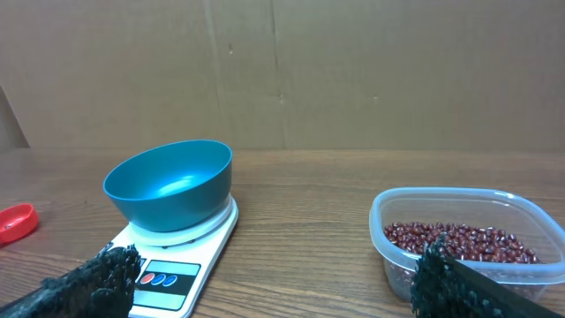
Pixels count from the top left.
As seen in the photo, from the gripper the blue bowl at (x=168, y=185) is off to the left.
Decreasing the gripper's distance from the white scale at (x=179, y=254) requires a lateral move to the left.
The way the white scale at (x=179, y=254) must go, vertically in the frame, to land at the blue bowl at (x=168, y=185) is up.
